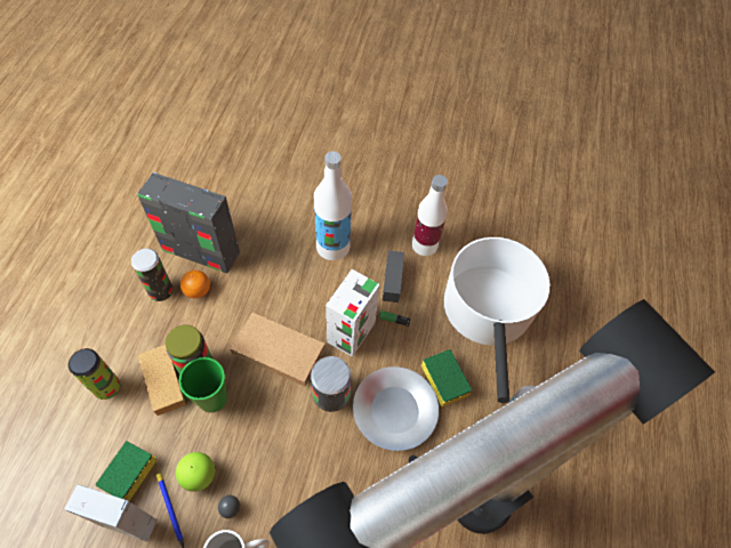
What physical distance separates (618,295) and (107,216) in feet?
3.860

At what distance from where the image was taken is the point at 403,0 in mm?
1852

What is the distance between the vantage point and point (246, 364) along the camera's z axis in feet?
4.020

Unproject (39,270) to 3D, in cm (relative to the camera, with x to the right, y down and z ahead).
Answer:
(-71.2, -0.9, 131.6)

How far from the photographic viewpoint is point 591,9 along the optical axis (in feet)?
6.136

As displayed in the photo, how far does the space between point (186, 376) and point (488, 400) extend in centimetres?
58.8

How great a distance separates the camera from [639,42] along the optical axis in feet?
5.902

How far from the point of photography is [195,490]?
106.4 centimetres

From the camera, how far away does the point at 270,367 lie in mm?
1199

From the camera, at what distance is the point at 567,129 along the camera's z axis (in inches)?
63.11

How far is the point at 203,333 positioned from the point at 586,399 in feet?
2.914

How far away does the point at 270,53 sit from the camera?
1.705m

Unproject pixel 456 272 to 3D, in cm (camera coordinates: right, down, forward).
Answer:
(19.9, -0.4, 132.5)

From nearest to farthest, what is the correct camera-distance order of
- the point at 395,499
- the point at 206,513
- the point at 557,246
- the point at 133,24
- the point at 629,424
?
the point at 395,499 < the point at 206,513 < the point at 629,424 < the point at 557,246 < the point at 133,24

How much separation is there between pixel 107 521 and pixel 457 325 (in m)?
0.735

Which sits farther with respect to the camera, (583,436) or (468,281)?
(468,281)

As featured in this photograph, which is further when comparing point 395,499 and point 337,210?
point 337,210
